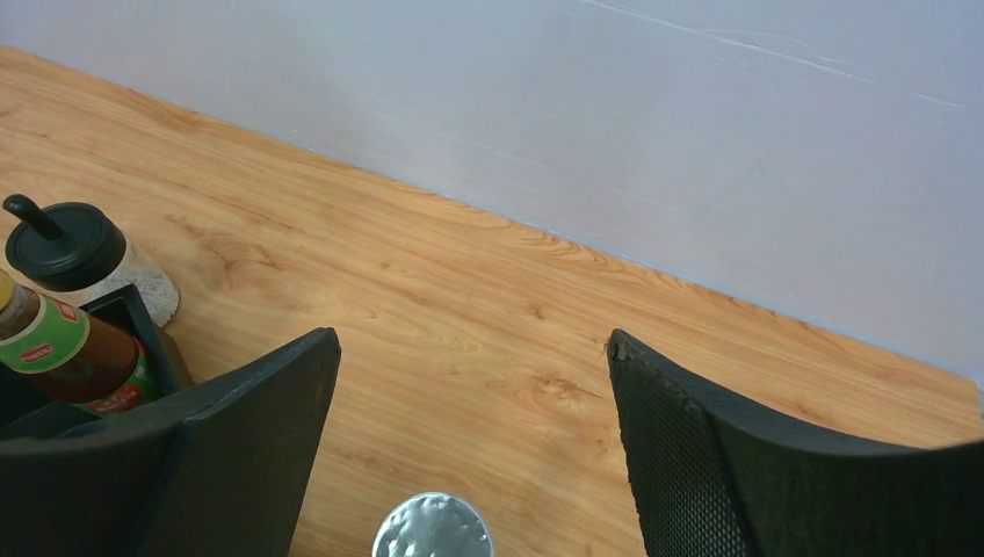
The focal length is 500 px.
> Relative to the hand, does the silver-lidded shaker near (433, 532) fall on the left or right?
My answer: left.
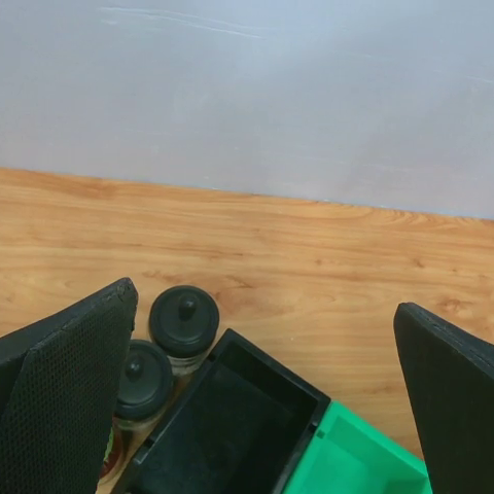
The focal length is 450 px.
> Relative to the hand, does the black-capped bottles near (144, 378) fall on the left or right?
My answer: left.
